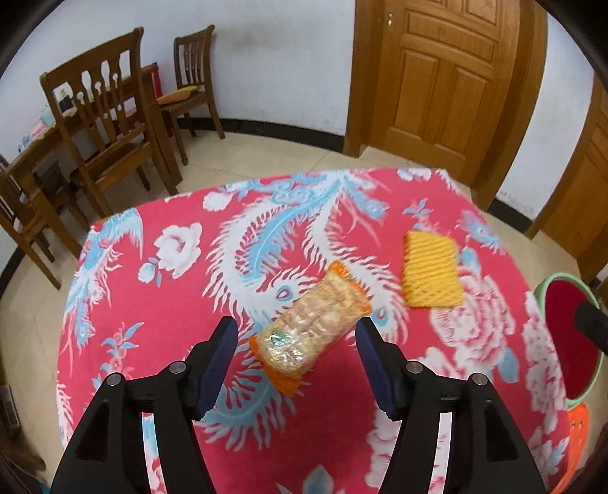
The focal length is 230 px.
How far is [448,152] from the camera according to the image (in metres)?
1.143

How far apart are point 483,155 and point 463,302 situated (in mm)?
1457

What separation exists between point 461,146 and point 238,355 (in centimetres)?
158.8

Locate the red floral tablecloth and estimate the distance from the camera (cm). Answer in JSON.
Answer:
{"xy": [160, 326], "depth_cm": 17.5}

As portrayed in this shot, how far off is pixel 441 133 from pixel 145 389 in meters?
1.611

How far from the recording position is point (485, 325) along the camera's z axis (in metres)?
0.170

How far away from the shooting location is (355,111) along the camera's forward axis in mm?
1092

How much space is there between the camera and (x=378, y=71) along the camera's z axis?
986 mm

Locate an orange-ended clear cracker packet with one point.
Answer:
(310, 328)

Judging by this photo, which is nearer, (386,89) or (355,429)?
(355,429)

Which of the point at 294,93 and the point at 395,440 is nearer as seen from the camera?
the point at 395,440

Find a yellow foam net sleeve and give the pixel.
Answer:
[431,269]

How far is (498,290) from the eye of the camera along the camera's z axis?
7.52 inches

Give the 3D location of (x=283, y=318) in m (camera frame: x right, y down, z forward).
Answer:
(-0.011, 0.041, 0.161)

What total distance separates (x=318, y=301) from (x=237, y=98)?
1.713m

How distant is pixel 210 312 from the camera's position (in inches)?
7.29

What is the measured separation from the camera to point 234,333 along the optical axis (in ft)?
0.365

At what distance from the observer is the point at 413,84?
954 mm

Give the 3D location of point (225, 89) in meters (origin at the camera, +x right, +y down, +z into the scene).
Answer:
(-0.525, -1.224, 1.293)

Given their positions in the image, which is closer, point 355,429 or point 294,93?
point 355,429
